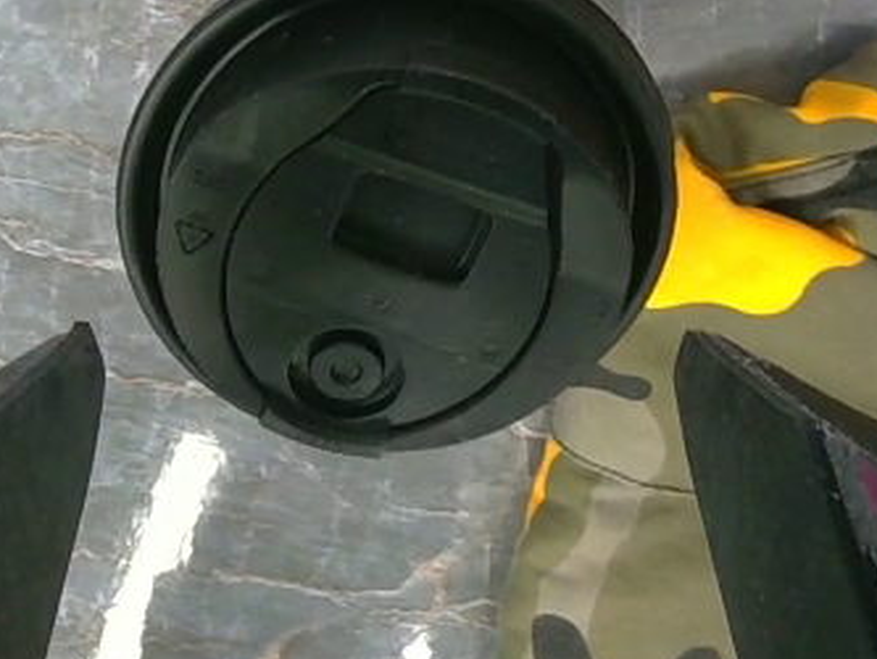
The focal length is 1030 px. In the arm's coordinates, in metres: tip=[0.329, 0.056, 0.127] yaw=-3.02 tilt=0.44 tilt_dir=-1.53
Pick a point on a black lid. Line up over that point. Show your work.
Black lid: pixel (396, 175)
Going straight down, the gripper lands at: (385, 320)
Offset right in the image ≈ 0.002 m
Offset up in the image ≈ 0.025 m
Image right, in the arm's axes = (cos(yaw), sin(yaw)) = (cos(-3.02), sin(-3.02)) = (-0.993, -0.121)
Image up, in the arm's axes = (-sin(yaw), cos(yaw)) = (0.121, -0.993)
Move = offset right × image right + offset up × image up = 0.002 × (-0.993, -0.121) + 0.025 × (0.121, -0.993) = (0.001, -0.025) m
New position = tip + move = (0.329, 0.056) + (0.001, -0.025) = (0.330, 0.031) m
Distance to move = √(0.001² + (-0.025)²) = 0.025 m
Already lined up (within 0.02 m)? 0.025 ≥ 0.02, so no
